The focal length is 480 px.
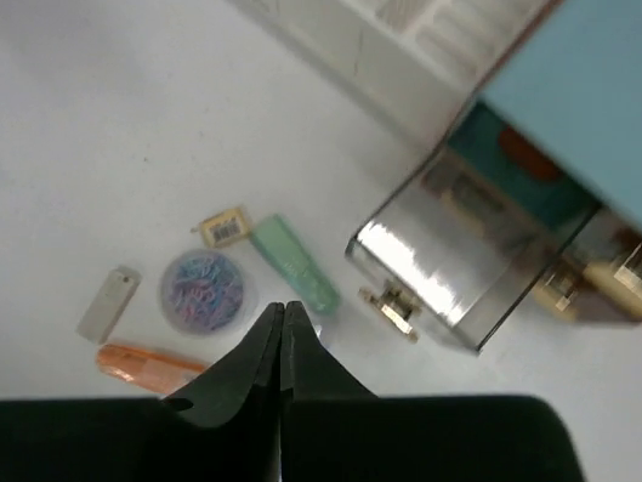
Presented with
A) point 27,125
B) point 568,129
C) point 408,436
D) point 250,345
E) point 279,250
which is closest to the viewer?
point 408,436

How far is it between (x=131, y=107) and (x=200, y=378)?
13.82 inches

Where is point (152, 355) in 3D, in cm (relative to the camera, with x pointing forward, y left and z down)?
(34.6, 12.4, 8.4)

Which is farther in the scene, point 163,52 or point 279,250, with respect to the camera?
point 163,52

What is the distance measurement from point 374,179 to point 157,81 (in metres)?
0.19

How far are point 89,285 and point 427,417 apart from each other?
37.5 centimetres

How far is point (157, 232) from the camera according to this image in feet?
1.20

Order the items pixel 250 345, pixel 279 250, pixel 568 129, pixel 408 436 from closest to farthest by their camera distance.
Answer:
pixel 408 436 → pixel 250 345 → pixel 568 129 → pixel 279 250

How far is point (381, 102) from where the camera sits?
0.38 m

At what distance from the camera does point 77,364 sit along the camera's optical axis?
348 millimetres

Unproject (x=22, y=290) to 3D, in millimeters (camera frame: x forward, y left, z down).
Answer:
(357, 229, 38)

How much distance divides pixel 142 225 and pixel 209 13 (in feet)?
0.61

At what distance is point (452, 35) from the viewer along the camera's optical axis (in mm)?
395

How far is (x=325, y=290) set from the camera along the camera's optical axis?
351 mm

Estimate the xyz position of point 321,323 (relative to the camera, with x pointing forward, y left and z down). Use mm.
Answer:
(357, 0, 62)

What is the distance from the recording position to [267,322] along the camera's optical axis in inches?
4.93

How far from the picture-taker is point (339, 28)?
33.6 centimetres

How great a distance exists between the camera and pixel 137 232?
1.202 ft

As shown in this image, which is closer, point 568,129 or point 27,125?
point 568,129

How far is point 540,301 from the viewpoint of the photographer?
1.086ft

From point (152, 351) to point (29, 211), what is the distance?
149 millimetres

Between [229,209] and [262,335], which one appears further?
[229,209]

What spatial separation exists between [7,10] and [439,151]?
37.9 cm
